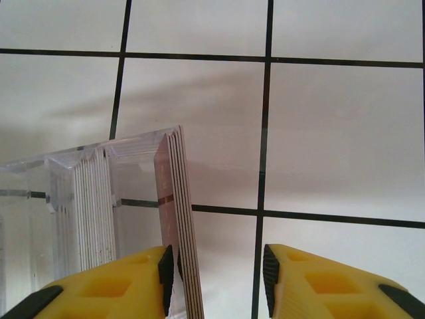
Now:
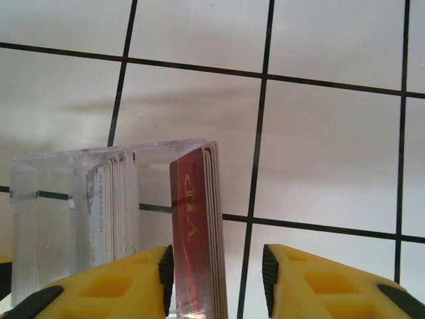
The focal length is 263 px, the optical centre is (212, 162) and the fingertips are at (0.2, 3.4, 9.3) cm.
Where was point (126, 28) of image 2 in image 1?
[122, 22]
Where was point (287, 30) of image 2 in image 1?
[291, 15]
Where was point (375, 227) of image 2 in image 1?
[405, 217]
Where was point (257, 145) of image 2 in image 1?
[264, 137]
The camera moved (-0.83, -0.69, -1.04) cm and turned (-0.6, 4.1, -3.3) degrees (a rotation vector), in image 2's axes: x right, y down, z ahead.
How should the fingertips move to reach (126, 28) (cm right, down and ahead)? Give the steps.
In image 1: (122, 22)
Lens distortion: small
Without the rotation = (122, 22) rotated by (0.6, -4.1, 3.3) degrees = (108, 9)
Disparity in y = 9 - 28 = -19 px
Pixels from centre = 9 - 162 = -153 px
Depth = (focal length * move down - pixels from centre * move ahead) / disparity = (263 * (-0.69) - (-153) * (-1.04)) / (-19) = (-181.47 - 159.12) / (-19) = -340.59 / (-19) = 17.9 cm
Right of the camera = (x - centre x) * depth / focal length = (126 - 212) * 17.9 / 263 = -5.9 cm
Down from the camera = (y - centre y) * depth / focal length = (28 - 162) * 17.9 / 263 = -9.1 cm
Offset = (right, down, depth) - fingertips = (-5.9, -9.1, 17.9) - (0.2, 3.4, 9.3) = (-6.1, -12.5, 8.6) cm
Between the fingers? no
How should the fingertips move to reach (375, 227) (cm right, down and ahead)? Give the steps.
In image 1: (405, 217)
Lens distortion: small
Without the rotation = (405, 217) rotated by (0.6, -4.1, 3.3) degrees = (374, 222)
Disparity in y = 222 - 227 = -5 px, too small to triangulate
Estimated depth ≈ 17.4 cm
Right of the camera ≈ 10.9 cm
Down from the camera ≈ 4.4 cm
Offset = (right, down, depth) - fingertips = (10.9, 4.4, 17.4) - (0.2, 3.4, 9.3) = (10.7, 1.0, 8.1) cm
Between the fingers? no
